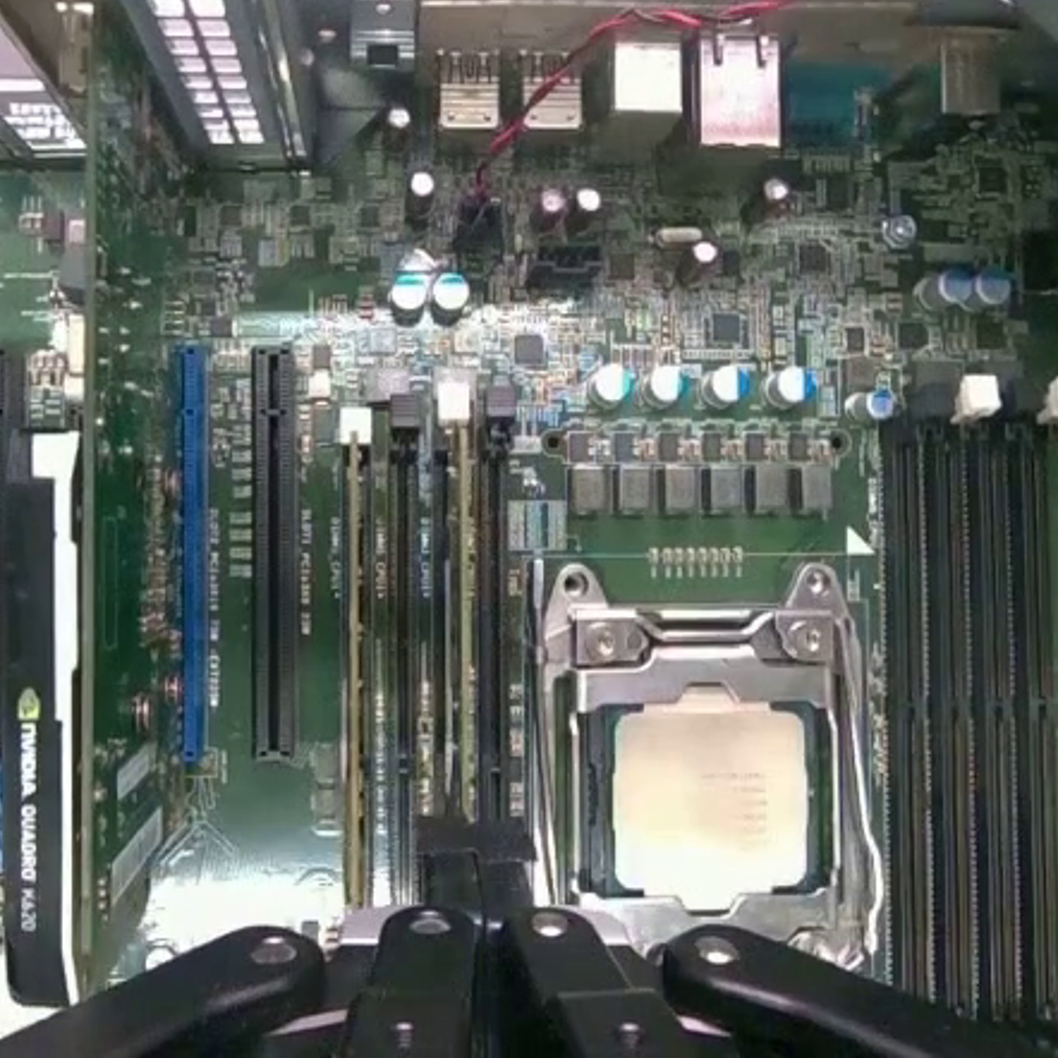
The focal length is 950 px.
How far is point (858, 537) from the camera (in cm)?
21.8
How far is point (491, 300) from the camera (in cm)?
21.8
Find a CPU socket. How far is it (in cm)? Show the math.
Position in the image: (704, 769)
Endpoints: (539, 765), (865, 765)
Apparent size = 865 - 539 = 326 px
Real size ≈ 7.3 cm
Distance = focal length × real size / apparent size = 950 × 7.3 / 326 = 21.3 cm
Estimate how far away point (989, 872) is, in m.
0.213
